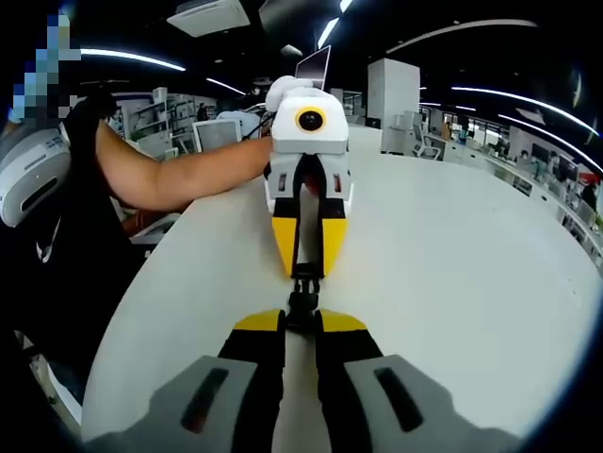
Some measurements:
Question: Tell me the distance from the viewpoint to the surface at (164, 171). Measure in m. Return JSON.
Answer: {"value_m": 0.272}

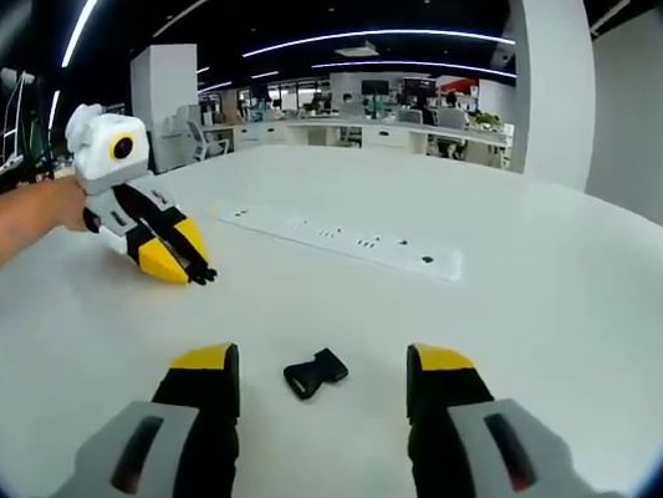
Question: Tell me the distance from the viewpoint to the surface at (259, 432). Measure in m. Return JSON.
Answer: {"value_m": 0.095}

